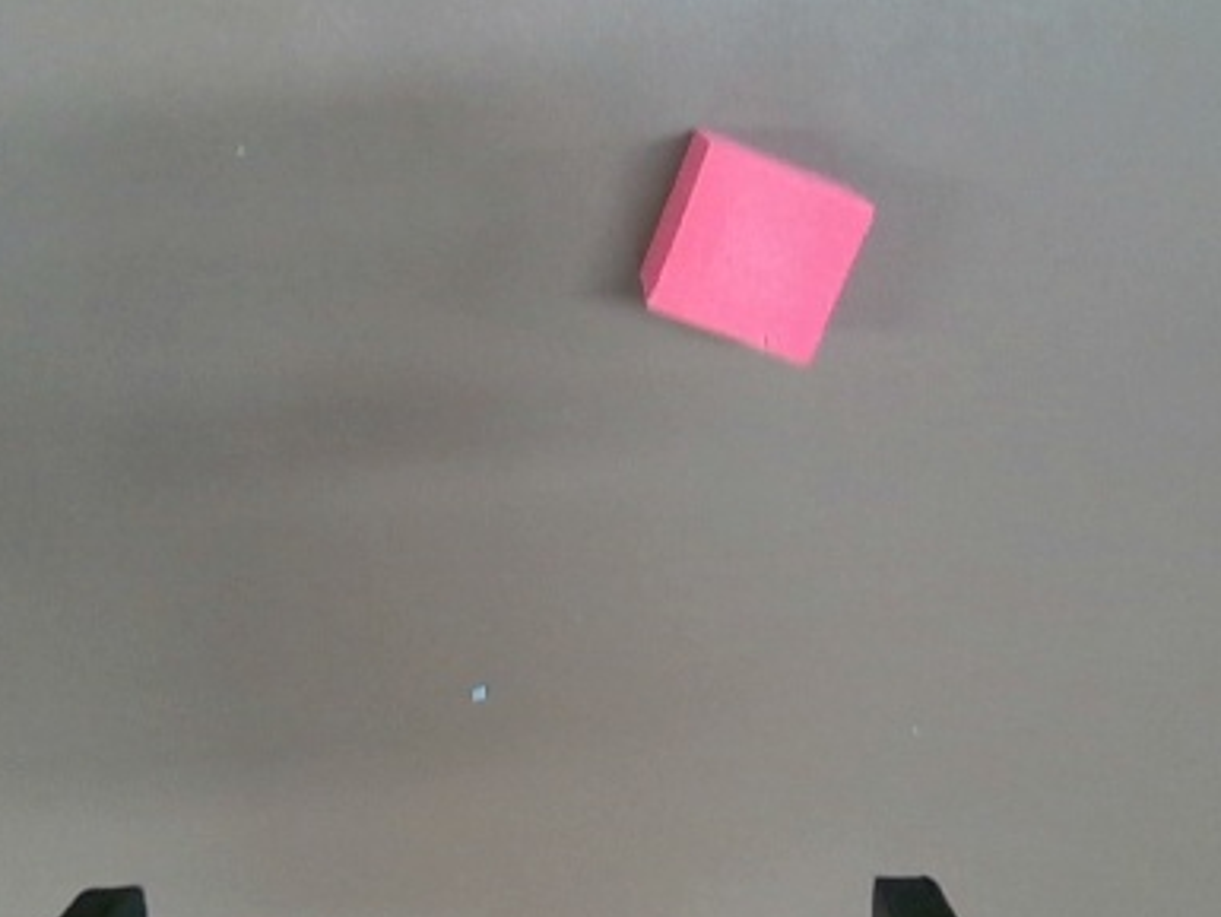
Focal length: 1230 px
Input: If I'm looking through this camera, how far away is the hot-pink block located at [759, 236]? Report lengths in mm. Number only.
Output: 418
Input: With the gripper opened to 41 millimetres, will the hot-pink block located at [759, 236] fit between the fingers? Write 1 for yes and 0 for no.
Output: 0
